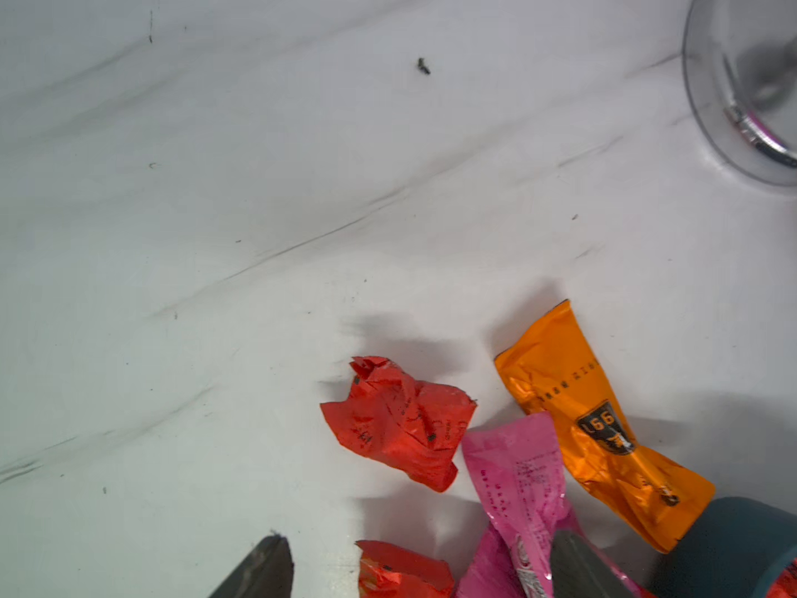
Seen from in front of a backlit sign showing this photo, does the orange sachet at (553, 374) appear to the right or left of the red sachet at (400, 421)? Answer: right
If this photo were mirrored by mistake, on which side of the red sachet at (400, 421) would the orange sachet at (553, 374) appear, right or left? Answer: left
